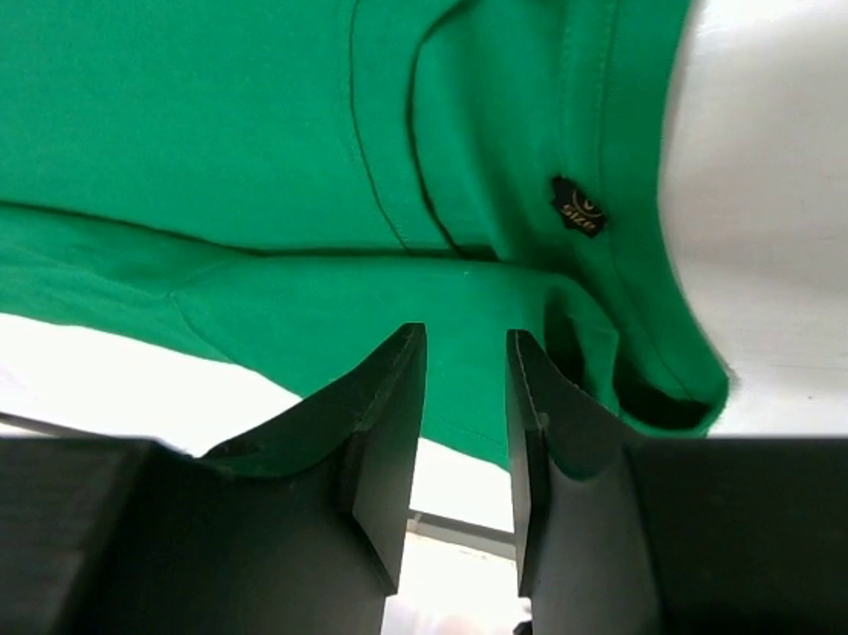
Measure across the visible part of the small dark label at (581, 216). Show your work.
Actual size ≈ 1.9 cm
Opposite edges: (551, 186), (599, 234)
Size in pixels = sqrt((599 - 551)^2 + (234 - 186)^2) = 68 px
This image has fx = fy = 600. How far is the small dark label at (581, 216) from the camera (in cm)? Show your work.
Distance from the camera = focal length * actual size / size in pixels = 600 * 1.9 / 68 = 16.8 cm
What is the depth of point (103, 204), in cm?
27.5
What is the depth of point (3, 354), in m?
0.524
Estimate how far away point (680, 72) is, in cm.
13.9
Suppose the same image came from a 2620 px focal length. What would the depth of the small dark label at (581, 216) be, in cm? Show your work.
Distance from the camera = focal length * actual size / size in pixels = 2620 * 1.9 / 68 = 73.2 cm
